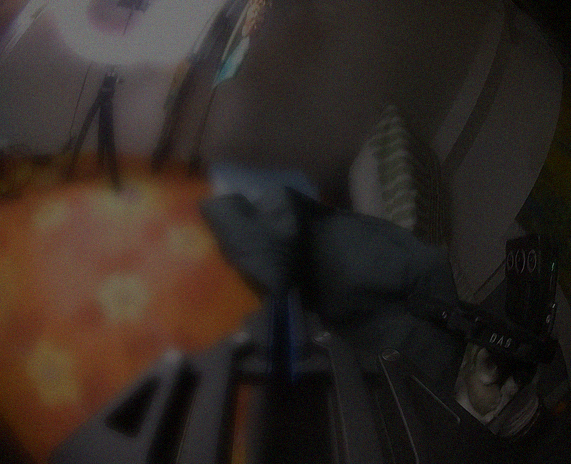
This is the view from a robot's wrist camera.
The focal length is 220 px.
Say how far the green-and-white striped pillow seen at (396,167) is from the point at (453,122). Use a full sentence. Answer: The green-and-white striped pillow seen at (396,167) and the point at (453,122) sit about 26.8 inches from each other.
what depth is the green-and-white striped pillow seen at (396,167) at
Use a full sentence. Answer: From the lens, the green-and-white striped pillow seen at (396,167) is about 23.4 inches away.
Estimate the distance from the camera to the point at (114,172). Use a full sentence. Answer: The distance from the camera to the point at (114,172) is 11.3 inches.
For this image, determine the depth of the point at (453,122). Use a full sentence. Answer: The point at (453,122) is at a depth of 30.0 inches.
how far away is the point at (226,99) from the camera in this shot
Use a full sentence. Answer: From the viewpoint of this photo, the point at (226,99) is 17.2 inches away.
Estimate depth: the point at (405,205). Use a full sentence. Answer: Seen from the camera, the point at (405,205) lies at a depth of 22.5 inches.
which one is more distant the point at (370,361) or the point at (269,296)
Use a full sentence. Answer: For the point at (370,361) versus the point at (269,296), the deeper object is the point at (269,296).
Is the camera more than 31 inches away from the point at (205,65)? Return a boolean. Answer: False
